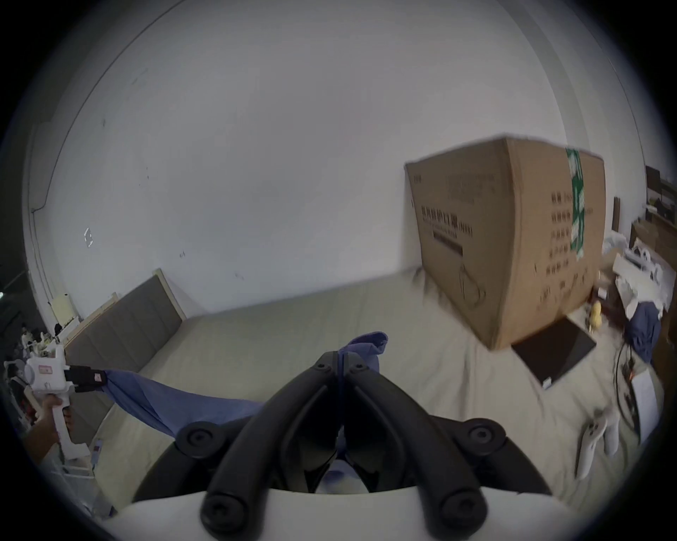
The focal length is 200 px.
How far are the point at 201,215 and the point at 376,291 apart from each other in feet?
3.058

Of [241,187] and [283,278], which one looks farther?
[283,278]

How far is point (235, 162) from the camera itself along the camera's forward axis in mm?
754

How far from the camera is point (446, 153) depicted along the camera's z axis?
0.420 meters

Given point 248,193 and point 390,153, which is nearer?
point 390,153

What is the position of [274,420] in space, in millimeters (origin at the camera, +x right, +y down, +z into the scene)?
(-22, 50, 53)

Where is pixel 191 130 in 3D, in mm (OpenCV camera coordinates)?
(-745, -712, 666)

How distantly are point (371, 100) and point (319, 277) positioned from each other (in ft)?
2.825

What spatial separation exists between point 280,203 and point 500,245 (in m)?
0.821

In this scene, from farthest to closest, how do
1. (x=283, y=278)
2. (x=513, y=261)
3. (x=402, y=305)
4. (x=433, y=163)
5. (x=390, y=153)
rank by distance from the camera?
(x=283, y=278) → (x=390, y=153) → (x=402, y=305) → (x=433, y=163) → (x=513, y=261)

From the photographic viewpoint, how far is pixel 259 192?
81.5 centimetres

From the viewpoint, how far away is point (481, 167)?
0.995 feet

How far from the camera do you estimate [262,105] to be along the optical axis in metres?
0.651

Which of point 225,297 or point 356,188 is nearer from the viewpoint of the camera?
point 356,188

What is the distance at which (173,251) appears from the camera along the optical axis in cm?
91.8

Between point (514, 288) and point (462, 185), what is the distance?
0.268m

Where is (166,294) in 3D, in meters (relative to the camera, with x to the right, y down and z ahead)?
(-1.096, 0.153, 0.966)

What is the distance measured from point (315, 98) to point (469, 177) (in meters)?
0.720

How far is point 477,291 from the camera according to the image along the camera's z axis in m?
0.440

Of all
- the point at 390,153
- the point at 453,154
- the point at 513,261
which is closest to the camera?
the point at 513,261

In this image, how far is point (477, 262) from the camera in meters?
0.422

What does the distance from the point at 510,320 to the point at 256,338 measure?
2.677 feet

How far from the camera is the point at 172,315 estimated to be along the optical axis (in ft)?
3.211
